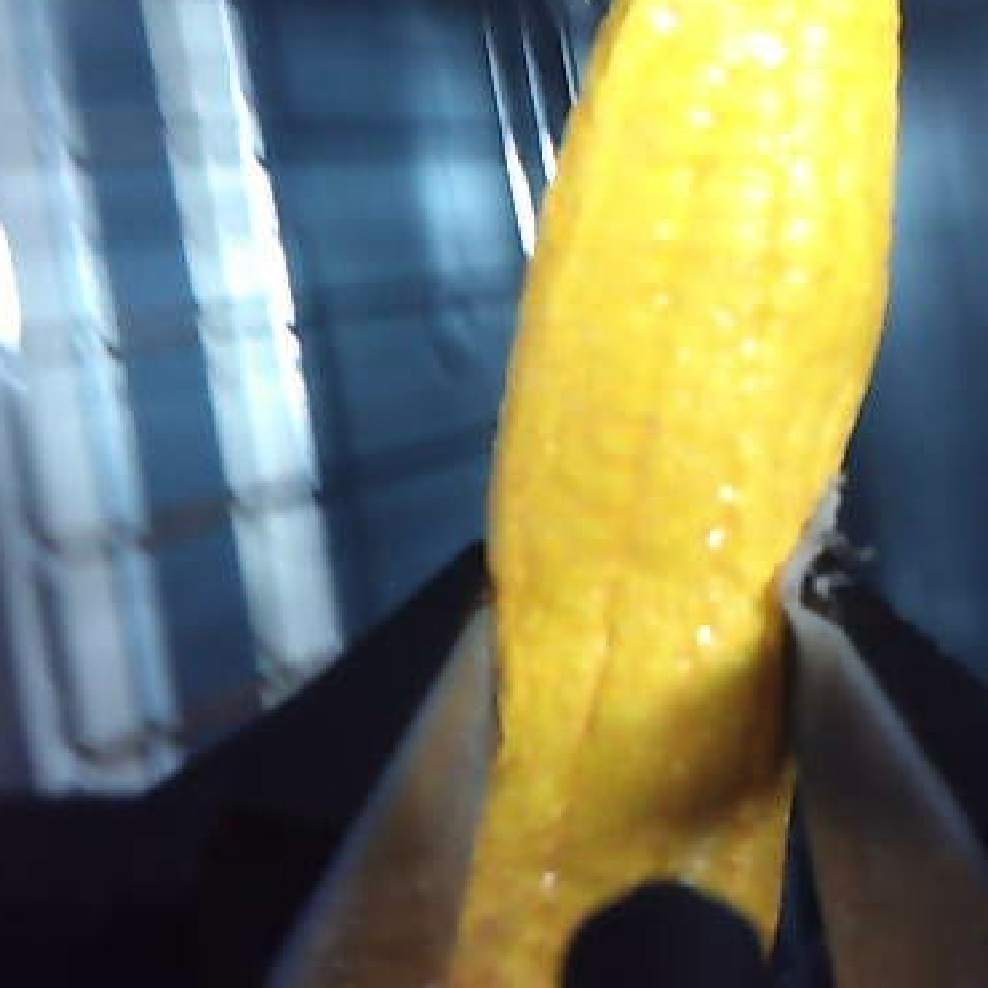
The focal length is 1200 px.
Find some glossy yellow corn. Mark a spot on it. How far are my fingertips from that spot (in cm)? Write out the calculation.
Where the fingertips would meet: at (644, 575), depth ≈ 13.4 cm
Glossy yellow corn: at (706, 295), depth ≈ 11.2 cm
Ahead = object depth − fingertip depth = 11.2 − 13.4 = -2.2 cm
Right of the fingertips ≈ 0.6 cm
Down from the fingertips ≈ -3.0 cm
Total distance = √(ahead² + right² + down²) = √((-2.2)² + 0.6² + (-3.0)²) = 3.8 cm
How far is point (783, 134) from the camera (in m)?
0.111
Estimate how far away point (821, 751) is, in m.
0.110
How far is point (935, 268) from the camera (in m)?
0.294
